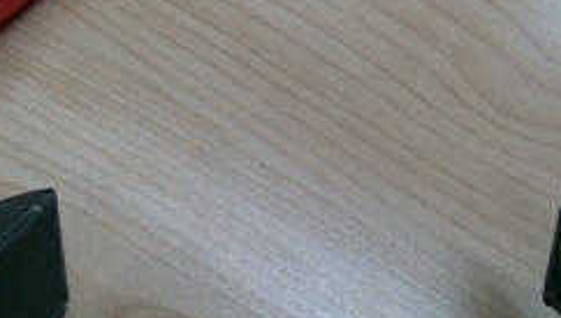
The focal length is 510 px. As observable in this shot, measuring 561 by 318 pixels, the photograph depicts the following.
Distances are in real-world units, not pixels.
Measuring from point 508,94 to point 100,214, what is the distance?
0.109 meters

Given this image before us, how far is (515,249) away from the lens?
11.5 cm

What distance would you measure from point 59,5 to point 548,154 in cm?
14.0

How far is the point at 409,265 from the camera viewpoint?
111 millimetres

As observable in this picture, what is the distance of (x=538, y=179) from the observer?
0.406 feet

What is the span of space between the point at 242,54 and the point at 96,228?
61mm

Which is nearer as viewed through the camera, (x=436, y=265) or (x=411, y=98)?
(x=436, y=265)

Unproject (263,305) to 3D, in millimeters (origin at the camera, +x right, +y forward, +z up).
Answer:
(-4, 106, -31)

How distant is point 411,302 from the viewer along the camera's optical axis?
0.352 feet

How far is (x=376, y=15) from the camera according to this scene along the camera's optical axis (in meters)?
0.150

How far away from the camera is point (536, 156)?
12.7cm

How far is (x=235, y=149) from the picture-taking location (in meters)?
0.125

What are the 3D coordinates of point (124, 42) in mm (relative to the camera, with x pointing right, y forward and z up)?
(-44, 141, 33)

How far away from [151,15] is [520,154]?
107mm

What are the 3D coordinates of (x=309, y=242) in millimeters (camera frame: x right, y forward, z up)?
(6, 113, -19)

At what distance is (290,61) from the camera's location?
0.140m

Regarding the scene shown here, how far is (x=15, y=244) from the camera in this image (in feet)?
0.218

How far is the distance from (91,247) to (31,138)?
0.115ft

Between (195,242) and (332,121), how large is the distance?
0.046 m

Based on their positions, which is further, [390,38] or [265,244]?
[390,38]

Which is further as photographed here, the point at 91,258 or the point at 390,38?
the point at 390,38
